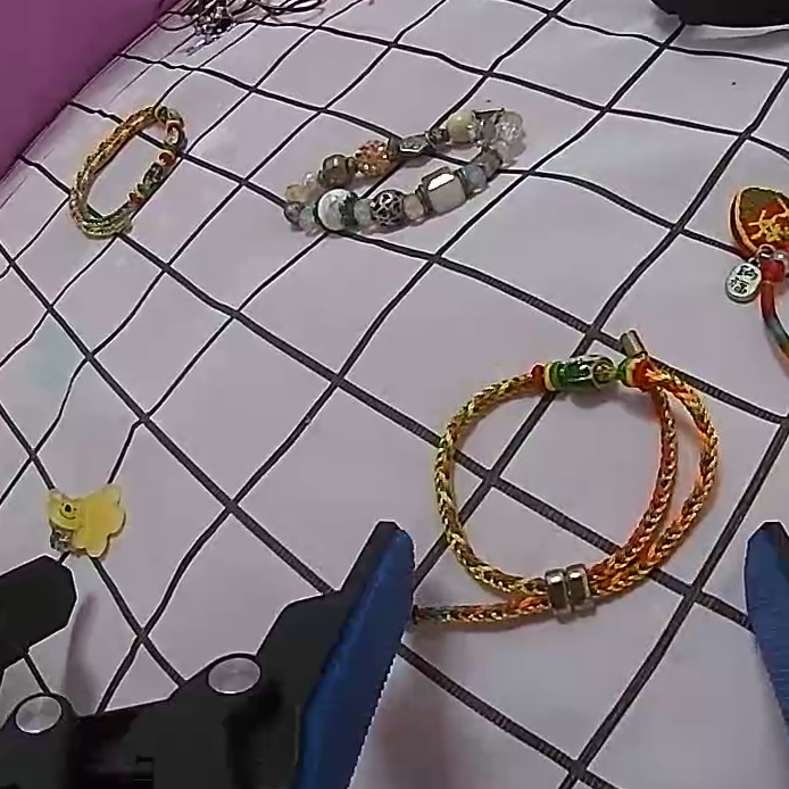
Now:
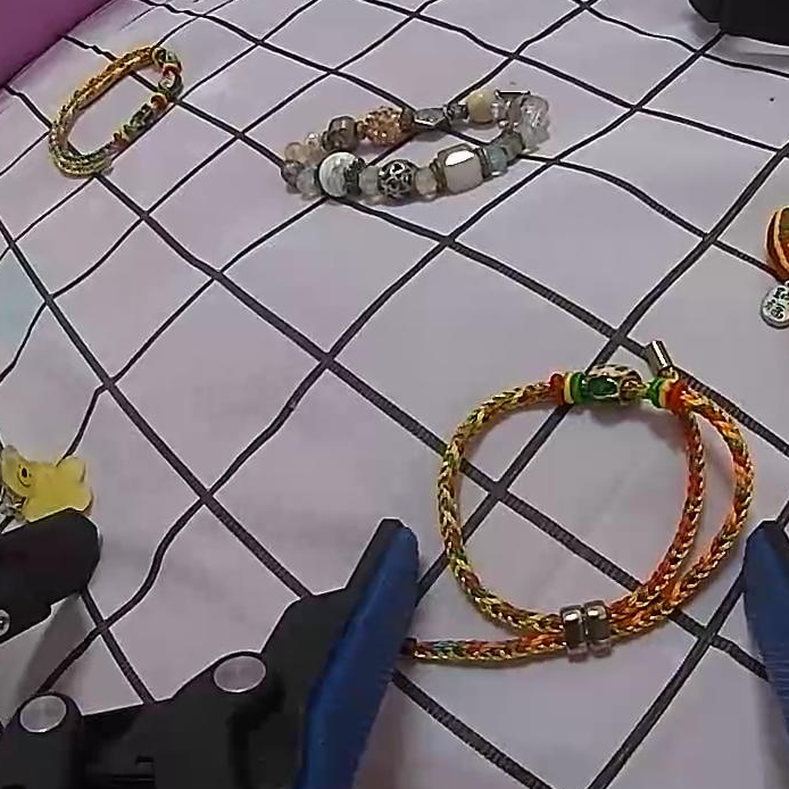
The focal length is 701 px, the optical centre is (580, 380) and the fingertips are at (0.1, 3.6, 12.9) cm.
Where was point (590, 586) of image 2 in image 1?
[575, 553]
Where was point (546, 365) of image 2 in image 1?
[527, 360]
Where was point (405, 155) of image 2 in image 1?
[393, 184]
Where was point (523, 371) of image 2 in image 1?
[508, 368]
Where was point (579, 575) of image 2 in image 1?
[567, 546]
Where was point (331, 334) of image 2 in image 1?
[339, 356]
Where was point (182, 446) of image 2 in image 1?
[209, 464]
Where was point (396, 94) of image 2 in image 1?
[381, 125]
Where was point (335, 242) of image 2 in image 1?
[337, 272]
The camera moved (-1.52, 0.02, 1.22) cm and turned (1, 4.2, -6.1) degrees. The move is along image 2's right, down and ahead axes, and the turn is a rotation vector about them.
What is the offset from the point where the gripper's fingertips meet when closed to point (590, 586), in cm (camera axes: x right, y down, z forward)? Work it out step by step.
In image 1: (575, 553)
Lens distortion: small
Corrected for the turn = (575, 553) rotated by (-1, -4.2, 6.1) degrees = (504, 562)
Disparity in x = 504 - 590 = -86 px
Pixels from centre = 504 - 580 = -76 px
Depth = (focal length · move right - pixels from centre · move ahead) / disparity = (701 · (-1.52) - (-76) · 1.22) / (-86) = (-1065.52 - (-92.72)) / (-86) = -972.8 / (-86) = 11.3 cm
Right of the camera = (x - centre x) · depth / focal length = (590 - 580) · 11.3 / 701 = 0.2 cm
Down from the camera = (y - centre y) · depth / focal length = (586 - 380) · 11.3 / 701 = 3.3 cm
From the fingertips = (right, down, depth) - fingertips = (0.2, 3.3, 11.3) - (0.1, 3.6, 12.9) = (0.1, -0.3, -1.6) cm
If I closed now, would that point be between the fingertips? yes
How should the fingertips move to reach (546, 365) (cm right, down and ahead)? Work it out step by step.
In image 1: (527, 360)
Lens distortion: small
Corrected for the turn = (527, 360) rotated by (-1, -4.2, 6.1) degrees = (477, 364)
Disparity in x = 477 - 546 = -69 px
Pixels from centre = 477 - 580 = -103 px
Depth = (focal length · move right - pixels from centre · move ahead) / disparity = (701 · (-1.52) - (-103) · 1.22) / (-69) = (-1065.52 - (-125.66)) / (-69) = -939.86 / (-69) = 13.6 cm
Right of the camera = (x - centre x) · depth / focal length = (546 - 580) · 13.6 / 701 = -0.7 cm
Down from the camera = (y - centre y) · depth / focal length = (365 - 380) · 13.6 / 701 = -0.3 cm
From the fingertips = (right, down, depth) - fingertips = (-0.7, -0.3, 13.6) - (0.1, 3.6, 12.9) = (-0.8, -3.9, 0.7) cm
If I closed now, would that point be between the fingertips? no
